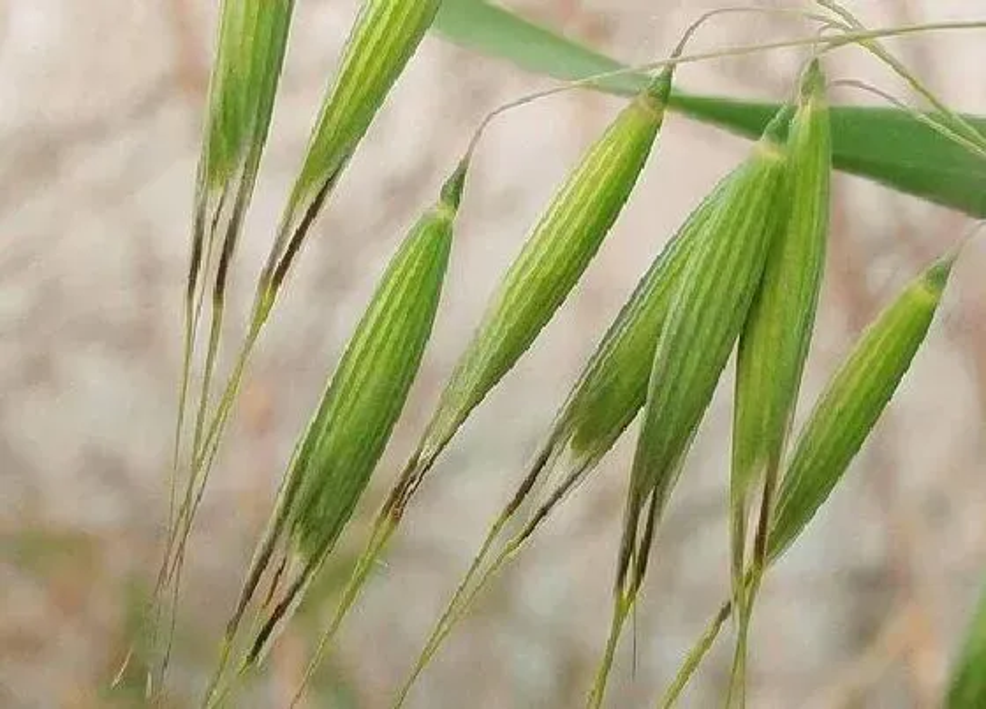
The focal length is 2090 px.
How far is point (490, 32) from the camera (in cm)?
12.5
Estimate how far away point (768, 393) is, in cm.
10.3
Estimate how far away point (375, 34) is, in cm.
10.3
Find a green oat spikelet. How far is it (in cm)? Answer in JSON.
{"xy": [527, 303], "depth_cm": 10.6}
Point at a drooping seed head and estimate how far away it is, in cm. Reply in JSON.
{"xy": [782, 314], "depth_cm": 10.2}
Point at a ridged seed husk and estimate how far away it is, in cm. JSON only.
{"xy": [703, 333], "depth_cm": 10.1}
